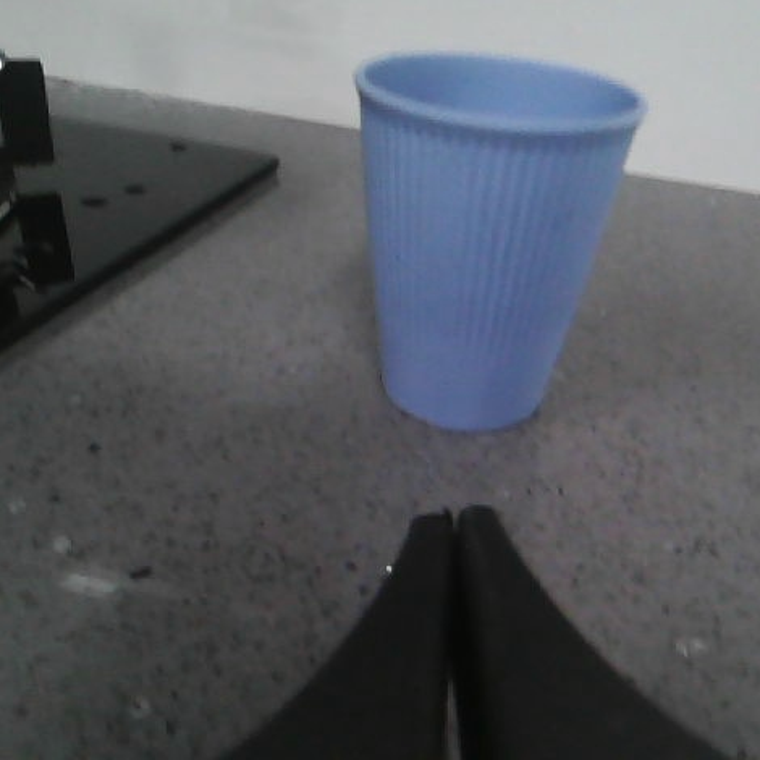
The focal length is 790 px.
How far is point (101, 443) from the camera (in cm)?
23.1
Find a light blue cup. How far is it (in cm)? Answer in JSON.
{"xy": [494, 154], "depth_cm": 18.8}
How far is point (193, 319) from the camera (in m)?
0.297
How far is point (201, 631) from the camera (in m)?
0.180
